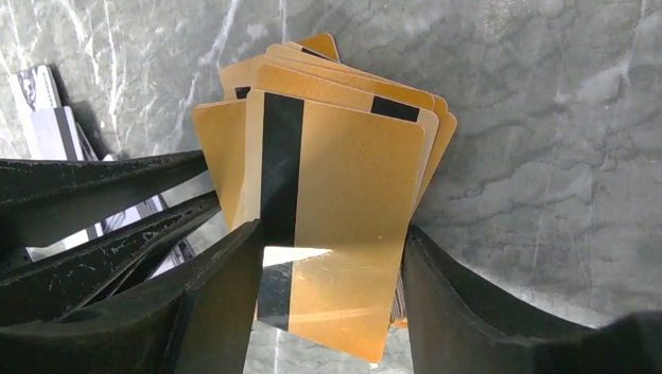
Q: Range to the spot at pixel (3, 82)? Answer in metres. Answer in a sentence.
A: Relative to the camera, the spot at pixel (3, 82) sits at a depth of 0.279 metres.
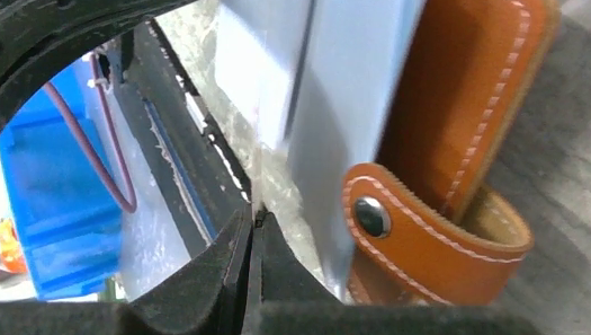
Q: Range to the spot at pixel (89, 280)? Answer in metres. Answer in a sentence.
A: Relative to the camera, the spot at pixel (89, 280) sits at a depth of 0.671 metres.
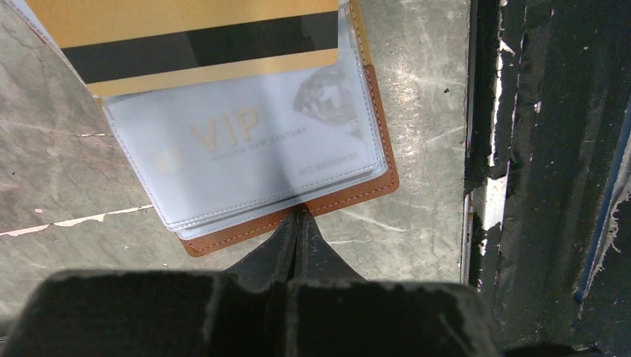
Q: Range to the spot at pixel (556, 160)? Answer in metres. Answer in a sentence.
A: Relative to the camera, the spot at pixel (556, 160) sits at a depth of 0.149 metres.
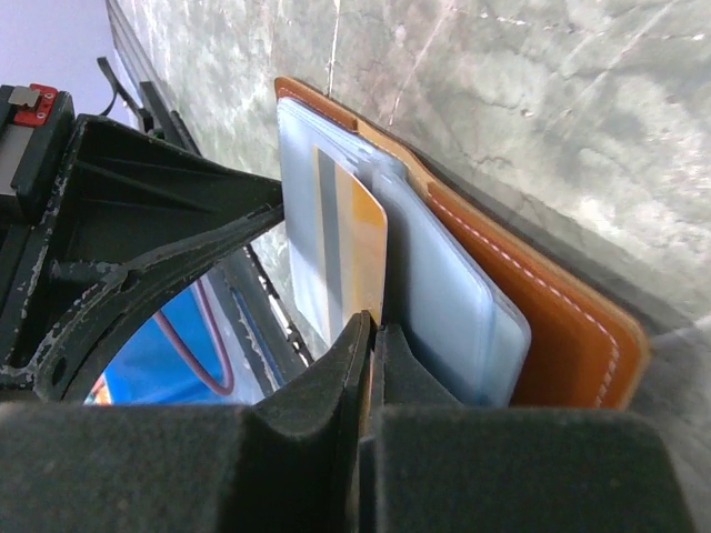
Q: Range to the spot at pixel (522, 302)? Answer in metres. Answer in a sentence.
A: Relative to the camera, the spot at pixel (522, 302) sits at a depth of 0.095 metres.
